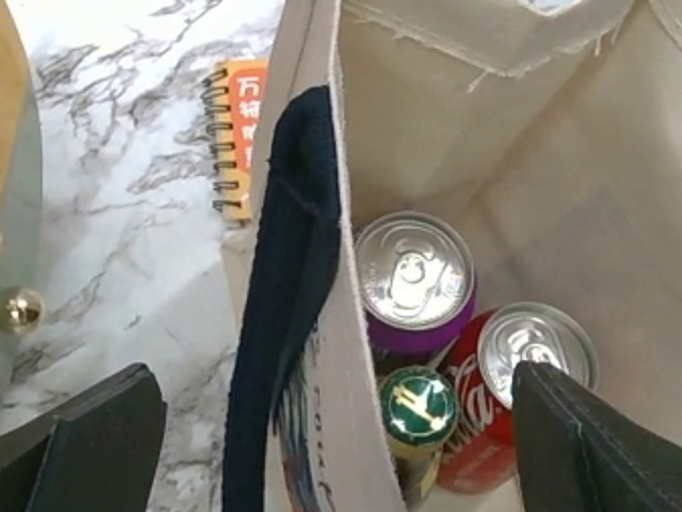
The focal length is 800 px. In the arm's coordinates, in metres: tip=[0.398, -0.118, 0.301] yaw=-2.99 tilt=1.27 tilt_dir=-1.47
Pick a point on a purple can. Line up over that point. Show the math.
Purple can: at (413, 262)
Where the gripper would land: (305, 451)
Gap right in the picture ≈ 0.051 m
Gap up in the picture ≈ 0.098 m
Picture right, in the arm's axes = (cos(yaw), sin(yaw)) = (cos(-2.99), sin(-2.99)) = (-0.989, -0.151)
Picture up, in the arm's axes = (-sin(yaw), cos(yaw)) = (0.151, -0.989)
Move = gap right × picture right + gap up × picture up = 0.051 × (-0.989, -0.151) + 0.098 × (0.151, -0.989) = (-0.036, -0.105) m
Goal = tip + move = (0.398, -0.118) + (-0.036, -0.105) = (0.362, -0.223) m
Distance to move = √((-0.036)² + (-0.105)²) = 0.111 m
Lined up already (within 0.02 m)? 0.111 ≥ 0.02, so no
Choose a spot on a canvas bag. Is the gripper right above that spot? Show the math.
Canvas bag: at (660, 171)
Where the gripper would land: (305, 451)
Gap right in the picture ≈ 0.132 m
Gap up in the picture ≈ 0.110 m
Picture right, in the arm's axes = (cos(yaw), sin(yaw)) = (cos(-2.99), sin(-2.99)) = (-0.989, -0.151)
Picture up, in the arm's axes = (-sin(yaw), cos(yaw)) = (0.151, -0.989)
Move = gap right × picture right + gap up × picture up = 0.132 × (-0.989, -0.151) + 0.110 × (0.151, -0.989) = (-0.114, -0.129) m
Goal = tip + move = (0.398, -0.118) + (-0.114, -0.129) = (0.284, -0.247) m
Distance to move = √((-0.114)² + (-0.129)²) = 0.172 m
Lined up (within 0.02 m)? 0.172 ≥ 0.02, so no
